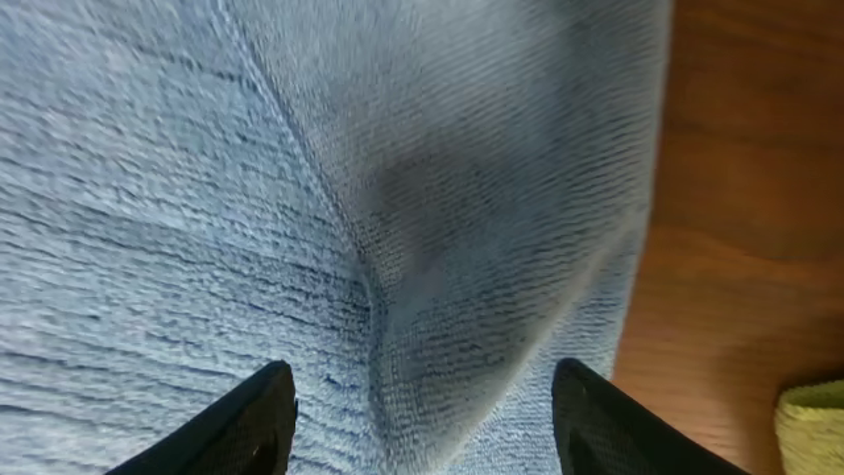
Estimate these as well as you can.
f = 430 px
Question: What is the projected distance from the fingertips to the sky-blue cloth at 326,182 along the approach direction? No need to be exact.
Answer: about 5 centimetres

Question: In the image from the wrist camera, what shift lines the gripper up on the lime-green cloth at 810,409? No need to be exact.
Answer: 14 centimetres to the right, 5 centimetres down

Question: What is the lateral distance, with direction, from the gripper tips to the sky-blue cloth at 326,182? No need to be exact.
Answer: 3 centimetres to the left

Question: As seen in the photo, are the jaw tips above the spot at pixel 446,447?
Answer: yes

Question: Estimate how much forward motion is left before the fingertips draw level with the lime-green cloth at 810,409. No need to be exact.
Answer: about 4 centimetres

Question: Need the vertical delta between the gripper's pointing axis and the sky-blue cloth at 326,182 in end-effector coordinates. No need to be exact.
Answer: 3 centimetres up

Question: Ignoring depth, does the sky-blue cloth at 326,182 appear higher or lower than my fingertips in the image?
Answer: higher

